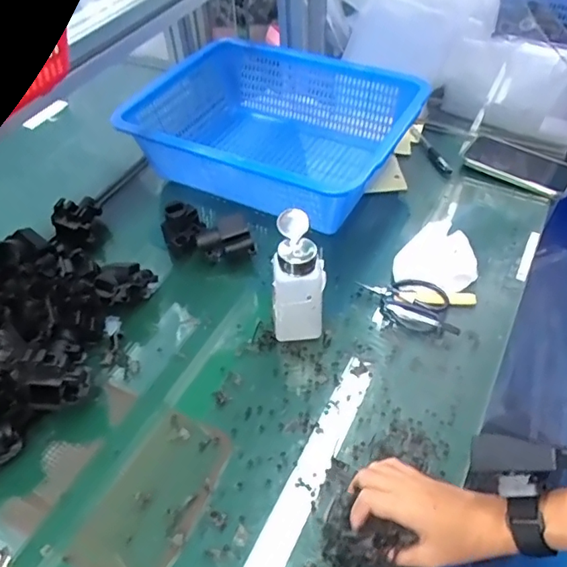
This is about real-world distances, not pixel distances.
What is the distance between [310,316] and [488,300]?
23.0 centimetres

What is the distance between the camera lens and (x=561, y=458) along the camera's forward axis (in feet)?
1.294

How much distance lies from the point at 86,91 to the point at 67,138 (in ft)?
0.471

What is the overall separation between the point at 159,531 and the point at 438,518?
0.250 metres

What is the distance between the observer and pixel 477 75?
2.770ft

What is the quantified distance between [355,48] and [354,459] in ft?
2.381

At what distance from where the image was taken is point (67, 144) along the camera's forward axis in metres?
1.396

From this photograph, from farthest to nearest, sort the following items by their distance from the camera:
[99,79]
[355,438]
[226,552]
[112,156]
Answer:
[112,156] → [99,79] → [355,438] → [226,552]

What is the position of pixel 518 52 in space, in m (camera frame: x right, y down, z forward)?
(0.364, -0.359, 0.813)

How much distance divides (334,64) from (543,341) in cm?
70.4

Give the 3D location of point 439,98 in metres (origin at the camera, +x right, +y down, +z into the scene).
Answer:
(0.274, -0.326, 0.922)

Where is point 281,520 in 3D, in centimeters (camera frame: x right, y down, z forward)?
(-0.2, 22.2, 48.9)

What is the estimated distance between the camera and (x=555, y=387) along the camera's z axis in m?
1.113

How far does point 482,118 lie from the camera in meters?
0.885

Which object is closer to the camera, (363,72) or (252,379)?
(252,379)

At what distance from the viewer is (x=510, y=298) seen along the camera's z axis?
0.629 meters

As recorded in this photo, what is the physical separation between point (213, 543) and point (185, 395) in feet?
0.515

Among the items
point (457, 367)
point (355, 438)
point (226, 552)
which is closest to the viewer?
point (226, 552)

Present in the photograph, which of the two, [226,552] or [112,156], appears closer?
[226,552]

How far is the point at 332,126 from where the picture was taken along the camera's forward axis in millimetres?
888

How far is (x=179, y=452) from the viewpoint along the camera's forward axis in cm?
53.7

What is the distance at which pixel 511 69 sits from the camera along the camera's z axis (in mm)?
823
